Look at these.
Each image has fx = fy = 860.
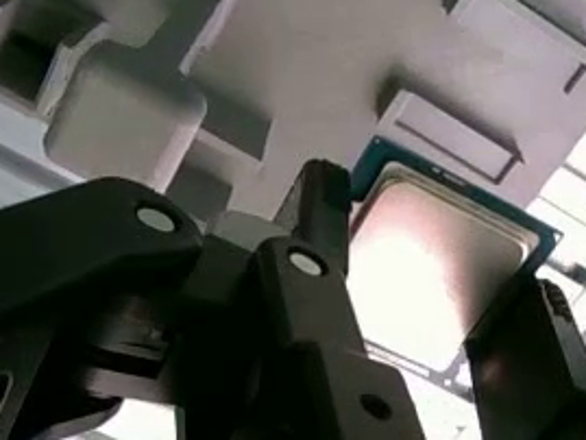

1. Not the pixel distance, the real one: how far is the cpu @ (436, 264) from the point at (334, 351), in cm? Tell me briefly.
Roughly 5.8 centimetres.
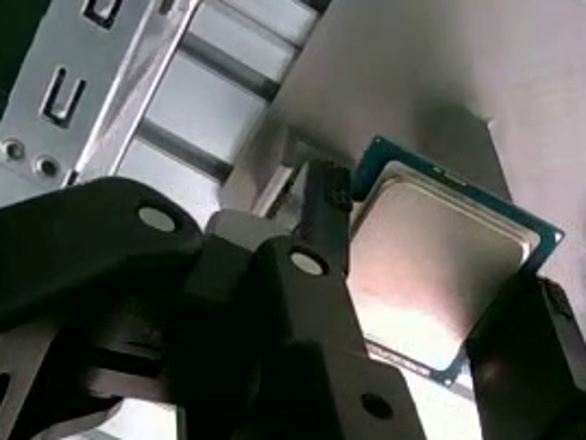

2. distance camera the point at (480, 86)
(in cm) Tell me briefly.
33.4 centimetres, roughly.
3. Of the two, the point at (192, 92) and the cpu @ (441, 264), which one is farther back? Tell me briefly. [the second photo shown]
The point at (192, 92) sits farther back.
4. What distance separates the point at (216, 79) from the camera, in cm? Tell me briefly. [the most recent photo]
Depth: 34.6 centimetres.
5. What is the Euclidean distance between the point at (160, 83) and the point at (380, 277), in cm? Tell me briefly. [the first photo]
Best guess: 8.0 centimetres.
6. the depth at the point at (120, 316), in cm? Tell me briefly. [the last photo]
Roughly 10.6 centimetres.
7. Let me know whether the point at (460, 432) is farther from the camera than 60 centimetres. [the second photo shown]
No
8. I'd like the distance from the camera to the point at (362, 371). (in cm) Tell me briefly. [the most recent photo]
I'd say 9.2 centimetres.
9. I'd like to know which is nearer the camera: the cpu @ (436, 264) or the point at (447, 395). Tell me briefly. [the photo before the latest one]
The closer one is the cpu @ (436, 264).
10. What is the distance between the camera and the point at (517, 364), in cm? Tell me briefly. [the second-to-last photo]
13.9 centimetres or so.
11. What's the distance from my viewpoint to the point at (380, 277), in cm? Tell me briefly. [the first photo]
Estimated at 14.6 centimetres.
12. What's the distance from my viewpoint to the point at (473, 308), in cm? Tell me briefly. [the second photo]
The point at (473, 308) sits about 15.2 centimetres away.
